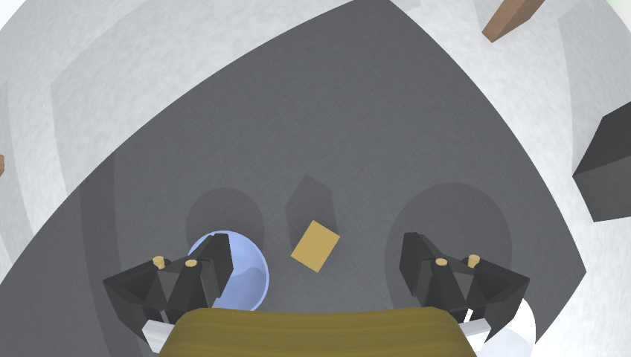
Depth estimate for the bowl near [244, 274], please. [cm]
31.4 cm
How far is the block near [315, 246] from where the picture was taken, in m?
0.299 m
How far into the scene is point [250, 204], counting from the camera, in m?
0.336 m
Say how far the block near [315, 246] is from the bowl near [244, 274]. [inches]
3.8 in
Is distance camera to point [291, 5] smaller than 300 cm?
Yep
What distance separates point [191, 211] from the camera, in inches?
13.2 in
